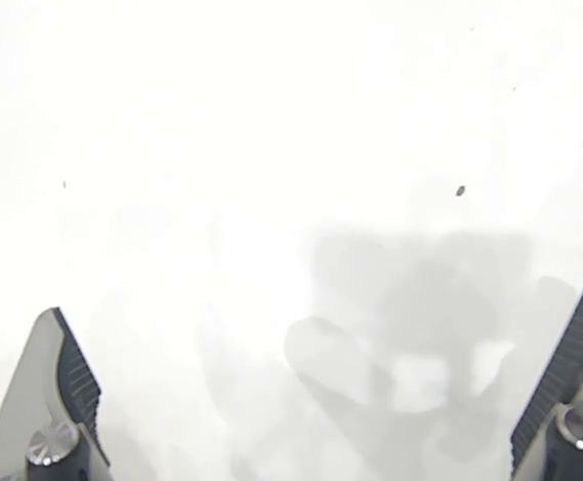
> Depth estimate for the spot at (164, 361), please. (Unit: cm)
19.0 cm
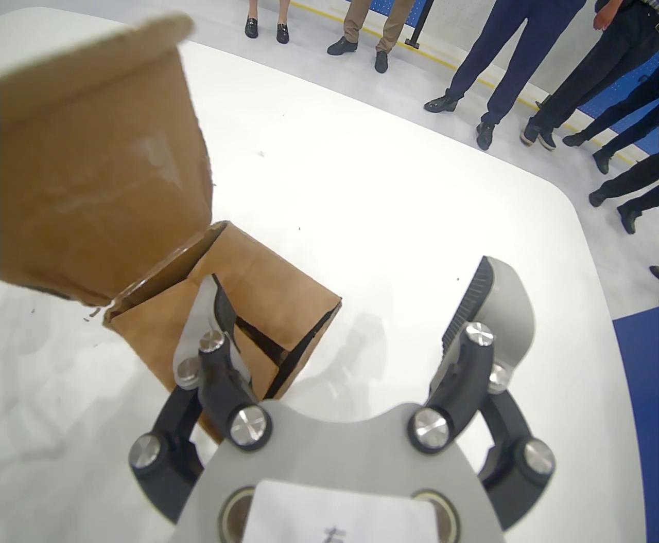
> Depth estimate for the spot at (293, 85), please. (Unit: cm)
35.3 cm
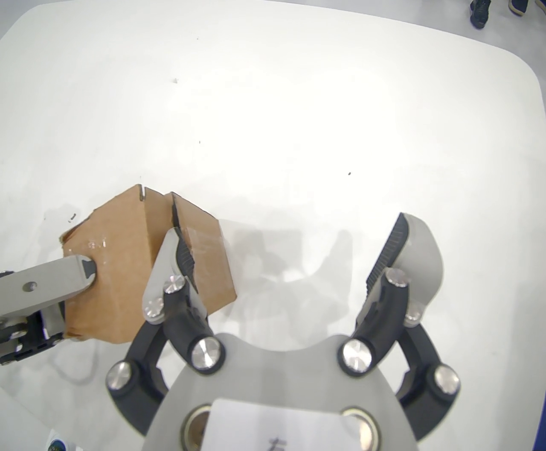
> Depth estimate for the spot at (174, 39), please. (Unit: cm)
28.2 cm
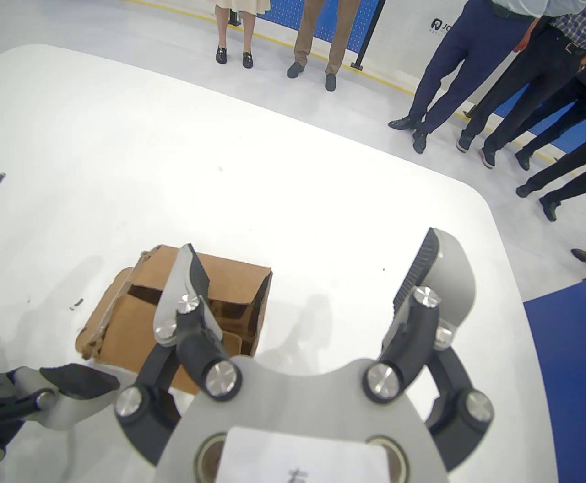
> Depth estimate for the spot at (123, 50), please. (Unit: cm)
156.5 cm
